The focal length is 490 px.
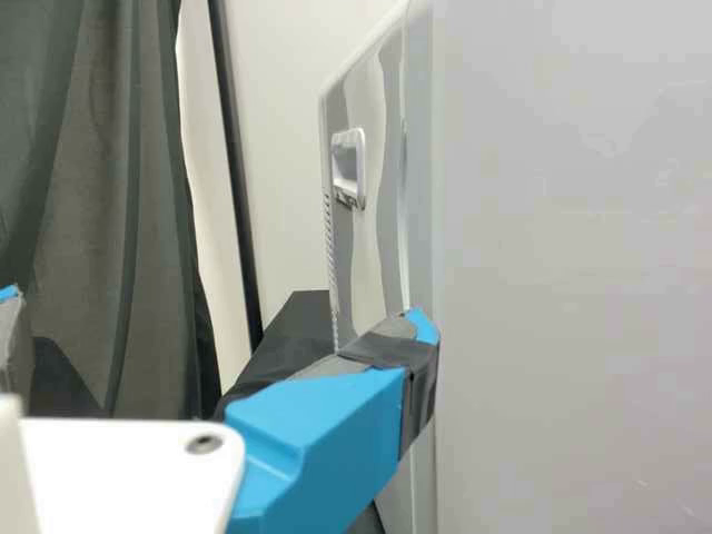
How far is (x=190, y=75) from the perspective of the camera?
91.2 cm

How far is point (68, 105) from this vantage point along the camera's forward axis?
70.8 centimetres

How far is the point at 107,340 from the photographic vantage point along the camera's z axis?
29.86 inches

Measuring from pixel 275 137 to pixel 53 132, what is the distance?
32.5 cm

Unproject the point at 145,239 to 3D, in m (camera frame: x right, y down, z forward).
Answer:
(-0.335, -0.047, 0.805)

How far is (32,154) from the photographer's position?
68.1cm

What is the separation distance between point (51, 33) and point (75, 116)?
106 mm

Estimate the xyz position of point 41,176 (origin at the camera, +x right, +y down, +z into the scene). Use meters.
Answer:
(-0.426, -0.126, 0.691)

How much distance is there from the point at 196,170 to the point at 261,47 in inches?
10.39

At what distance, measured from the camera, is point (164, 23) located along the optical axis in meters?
0.797

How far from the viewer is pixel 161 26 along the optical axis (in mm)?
793

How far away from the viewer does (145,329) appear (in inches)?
32.41

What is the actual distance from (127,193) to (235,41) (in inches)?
13.25

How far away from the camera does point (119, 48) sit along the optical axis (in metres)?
0.734

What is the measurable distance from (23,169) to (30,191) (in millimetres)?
30

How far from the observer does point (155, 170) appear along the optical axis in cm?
79.7

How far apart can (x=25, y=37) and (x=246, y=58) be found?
1.074 feet

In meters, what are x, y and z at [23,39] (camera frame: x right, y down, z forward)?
(-0.430, -0.300, 0.660)
